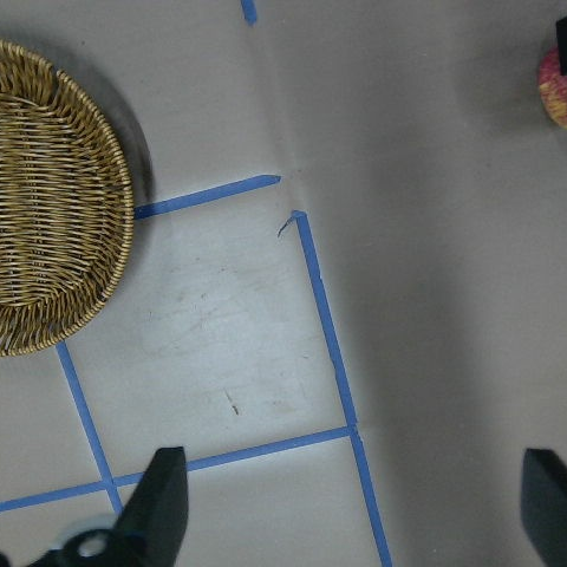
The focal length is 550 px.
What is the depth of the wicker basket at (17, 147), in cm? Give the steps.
Real size ≈ 23.6 cm
Edge pixels: (24, 49), (24, 352)
Apparent size = 352 - 49 = 303 px
Distance = focal length · real size / apparent size = 550 · 23.6 / 303 = 42.8 cm
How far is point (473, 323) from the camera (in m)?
0.480
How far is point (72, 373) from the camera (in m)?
0.499
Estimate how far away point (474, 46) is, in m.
0.430
